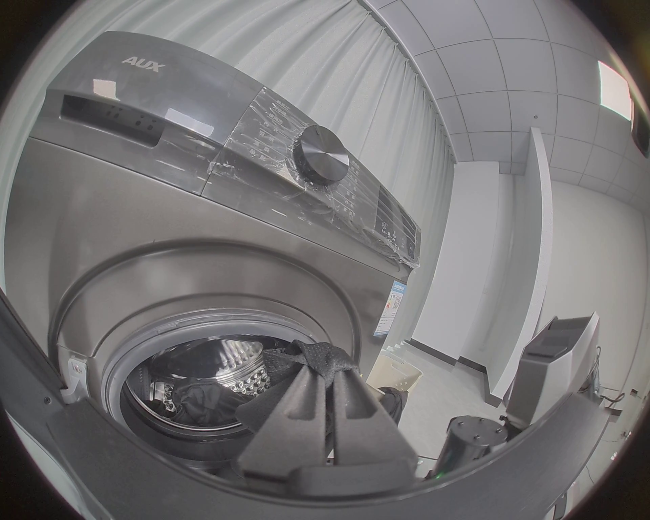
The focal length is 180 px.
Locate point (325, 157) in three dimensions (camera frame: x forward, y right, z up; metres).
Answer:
(0.148, 0.000, 0.094)

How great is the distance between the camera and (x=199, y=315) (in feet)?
0.434

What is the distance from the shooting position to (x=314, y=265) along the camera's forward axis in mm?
187

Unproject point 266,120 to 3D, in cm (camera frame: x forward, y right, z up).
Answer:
(12.1, -5.0, 11.8)

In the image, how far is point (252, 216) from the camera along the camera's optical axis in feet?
0.446

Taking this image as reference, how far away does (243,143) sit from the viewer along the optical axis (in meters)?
0.111

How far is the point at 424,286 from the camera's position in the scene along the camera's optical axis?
2066 mm

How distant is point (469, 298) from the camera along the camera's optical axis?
1.828m

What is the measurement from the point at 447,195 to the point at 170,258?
2895 mm

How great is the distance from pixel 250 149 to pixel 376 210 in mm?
169

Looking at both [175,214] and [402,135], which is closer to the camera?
[175,214]

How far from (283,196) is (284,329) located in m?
0.140

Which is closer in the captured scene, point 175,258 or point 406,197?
point 175,258

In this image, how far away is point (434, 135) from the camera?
1603mm

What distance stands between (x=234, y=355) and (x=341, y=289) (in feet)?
1.529

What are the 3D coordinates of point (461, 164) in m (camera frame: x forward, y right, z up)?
(2.193, 2.209, 1.550)

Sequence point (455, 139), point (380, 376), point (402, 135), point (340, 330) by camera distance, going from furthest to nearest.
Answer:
1. point (455, 139)
2. point (402, 135)
3. point (380, 376)
4. point (340, 330)

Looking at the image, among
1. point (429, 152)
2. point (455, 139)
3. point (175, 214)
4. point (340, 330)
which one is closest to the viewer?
point (175, 214)

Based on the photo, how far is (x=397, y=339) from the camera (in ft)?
6.572

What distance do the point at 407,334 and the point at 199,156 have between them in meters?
2.645

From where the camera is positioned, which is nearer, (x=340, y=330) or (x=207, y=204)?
(x=207, y=204)

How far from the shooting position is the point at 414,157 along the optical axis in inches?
52.21

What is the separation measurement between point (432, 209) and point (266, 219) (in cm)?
212.3
